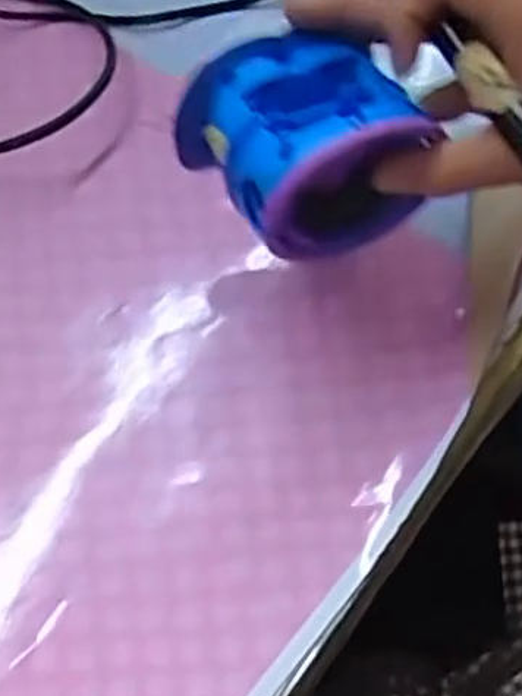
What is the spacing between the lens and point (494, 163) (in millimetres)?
353

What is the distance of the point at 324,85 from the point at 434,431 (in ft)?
0.504

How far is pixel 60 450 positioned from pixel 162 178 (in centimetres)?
15.4

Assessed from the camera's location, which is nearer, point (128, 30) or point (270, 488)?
point (270, 488)

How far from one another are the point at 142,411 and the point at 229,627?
0.113 m

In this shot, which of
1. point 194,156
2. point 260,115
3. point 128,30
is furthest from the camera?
point 128,30

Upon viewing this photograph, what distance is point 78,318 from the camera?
1.466ft

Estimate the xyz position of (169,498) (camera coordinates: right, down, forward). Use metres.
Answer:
(-0.042, 0.069, 0.398)

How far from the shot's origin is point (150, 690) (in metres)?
0.356

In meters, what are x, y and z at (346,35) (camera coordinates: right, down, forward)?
(0.035, -0.124, 0.380)

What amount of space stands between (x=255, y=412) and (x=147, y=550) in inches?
3.25

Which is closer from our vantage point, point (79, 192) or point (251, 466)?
point (251, 466)

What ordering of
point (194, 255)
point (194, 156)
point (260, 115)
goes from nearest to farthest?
point (260, 115) → point (194, 156) → point (194, 255)

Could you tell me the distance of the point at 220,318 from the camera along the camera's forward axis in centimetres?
43.5

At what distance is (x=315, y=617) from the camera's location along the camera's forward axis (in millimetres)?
365

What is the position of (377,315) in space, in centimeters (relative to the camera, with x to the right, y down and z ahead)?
(5.7, -1.4, 43.7)

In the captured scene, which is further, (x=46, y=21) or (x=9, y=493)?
(x=46, y=21)

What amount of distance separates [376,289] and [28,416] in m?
0.179

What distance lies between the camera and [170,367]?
428mm

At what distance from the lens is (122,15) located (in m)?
0.529

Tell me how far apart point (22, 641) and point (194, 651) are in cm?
7.4

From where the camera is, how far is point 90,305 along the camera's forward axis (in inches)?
17.74

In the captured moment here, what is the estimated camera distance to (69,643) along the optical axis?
36.5 centimetres
